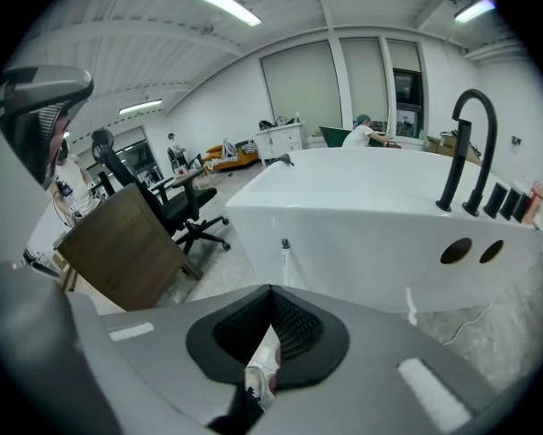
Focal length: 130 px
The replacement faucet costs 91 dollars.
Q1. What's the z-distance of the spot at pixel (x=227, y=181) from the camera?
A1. 2.58 m

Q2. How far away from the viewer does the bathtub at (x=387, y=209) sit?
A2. 0.21 m

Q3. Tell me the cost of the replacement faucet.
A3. The replacement faucet costs 91 dollars.

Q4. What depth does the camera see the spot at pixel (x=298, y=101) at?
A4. 2.34 m

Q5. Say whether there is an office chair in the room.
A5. Yes, there is.

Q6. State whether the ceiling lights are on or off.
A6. The ceiling lights are on.

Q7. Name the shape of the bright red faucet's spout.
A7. The faucet is black, with a curved spout.

